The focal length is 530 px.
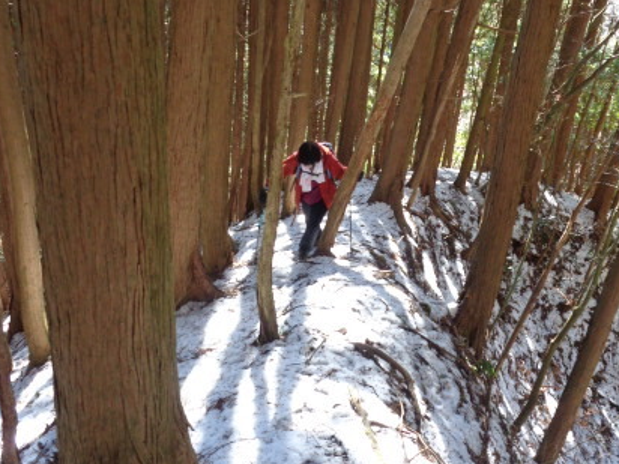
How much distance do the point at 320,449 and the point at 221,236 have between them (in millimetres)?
3611

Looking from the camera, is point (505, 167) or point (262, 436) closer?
point (262, 436)

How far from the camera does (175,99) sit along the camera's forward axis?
17.3ft

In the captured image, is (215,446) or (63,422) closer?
(63,422)

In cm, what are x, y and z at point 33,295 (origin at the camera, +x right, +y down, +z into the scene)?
(-298, 69, 619)

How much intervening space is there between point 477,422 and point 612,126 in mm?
9976

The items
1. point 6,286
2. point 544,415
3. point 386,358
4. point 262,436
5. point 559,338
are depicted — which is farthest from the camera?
point 6,286

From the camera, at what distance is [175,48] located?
517cm

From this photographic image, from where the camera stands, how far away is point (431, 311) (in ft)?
20.9

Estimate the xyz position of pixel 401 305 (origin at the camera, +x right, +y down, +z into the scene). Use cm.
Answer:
(106, 83, 592)

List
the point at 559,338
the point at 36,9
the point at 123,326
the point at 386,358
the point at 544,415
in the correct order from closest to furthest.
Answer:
the point at 36,9 → the point at 123,326 → the point at 386,358 → the point at 559,338 → the point at 544,415

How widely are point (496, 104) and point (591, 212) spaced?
129 inches

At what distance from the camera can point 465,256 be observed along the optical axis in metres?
8.96

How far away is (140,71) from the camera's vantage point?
6.43 ft

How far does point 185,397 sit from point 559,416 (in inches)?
172

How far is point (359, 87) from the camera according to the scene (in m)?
8.97

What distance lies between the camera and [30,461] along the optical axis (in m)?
4.25

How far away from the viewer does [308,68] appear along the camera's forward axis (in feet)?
29.5

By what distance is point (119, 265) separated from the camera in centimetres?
214

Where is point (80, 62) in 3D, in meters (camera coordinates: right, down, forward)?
(-0.75, -0.56, 1.85)

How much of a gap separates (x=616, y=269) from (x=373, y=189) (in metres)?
4.52

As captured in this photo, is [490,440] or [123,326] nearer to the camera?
[123,326]

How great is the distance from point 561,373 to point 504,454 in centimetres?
393
